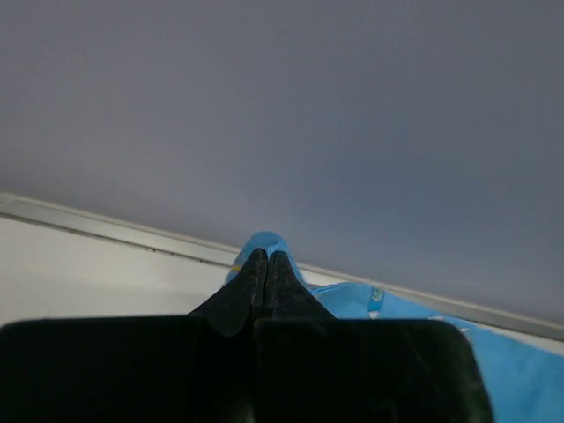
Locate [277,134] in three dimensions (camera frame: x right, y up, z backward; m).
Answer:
(-0.007, 0.080, -0.334)

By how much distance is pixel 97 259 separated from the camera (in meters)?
0.449

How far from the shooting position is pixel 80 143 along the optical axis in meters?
0.363

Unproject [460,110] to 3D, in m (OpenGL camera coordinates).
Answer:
(0.150, 0.090, -0.291)

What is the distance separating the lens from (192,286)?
0.477 metres

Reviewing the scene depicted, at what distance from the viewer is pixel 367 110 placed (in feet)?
0.986

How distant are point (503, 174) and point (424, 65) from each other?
0.545 ft

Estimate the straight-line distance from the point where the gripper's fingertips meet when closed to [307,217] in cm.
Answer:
29.7

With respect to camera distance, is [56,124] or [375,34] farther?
[56,124]

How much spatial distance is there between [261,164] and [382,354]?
0.349 metres

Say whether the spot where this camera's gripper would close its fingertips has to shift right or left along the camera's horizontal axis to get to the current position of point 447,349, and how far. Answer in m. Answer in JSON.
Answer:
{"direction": "right", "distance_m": 0.021}

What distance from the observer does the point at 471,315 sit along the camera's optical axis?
632 mm

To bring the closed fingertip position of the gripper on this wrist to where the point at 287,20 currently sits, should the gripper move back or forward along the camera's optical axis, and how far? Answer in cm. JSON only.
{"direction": "forward", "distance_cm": 9.5}

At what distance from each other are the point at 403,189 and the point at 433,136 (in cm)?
8.2

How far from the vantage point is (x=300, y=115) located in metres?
0.312

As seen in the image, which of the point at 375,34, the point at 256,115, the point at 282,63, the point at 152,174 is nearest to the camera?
the point at 375,34

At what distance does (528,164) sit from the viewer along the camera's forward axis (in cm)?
33.6

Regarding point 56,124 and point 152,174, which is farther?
point 152,174

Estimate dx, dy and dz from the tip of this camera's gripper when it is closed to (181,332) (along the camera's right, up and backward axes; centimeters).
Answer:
(-0.4, 0.5, 11.6)

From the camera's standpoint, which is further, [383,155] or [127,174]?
[127,174]

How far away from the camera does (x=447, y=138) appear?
31.8cm

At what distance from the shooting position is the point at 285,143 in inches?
13.48

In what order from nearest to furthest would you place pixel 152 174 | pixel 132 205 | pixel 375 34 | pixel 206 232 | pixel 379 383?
pixel 379 383, pixel 375 34, pixel 152 174, pixel 132 205, pixel 206 232

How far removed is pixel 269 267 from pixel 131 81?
0.850 feet

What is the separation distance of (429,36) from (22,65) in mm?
333

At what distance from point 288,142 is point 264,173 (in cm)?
5.5

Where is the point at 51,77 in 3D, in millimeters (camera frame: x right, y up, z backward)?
(-206, 122, -302)
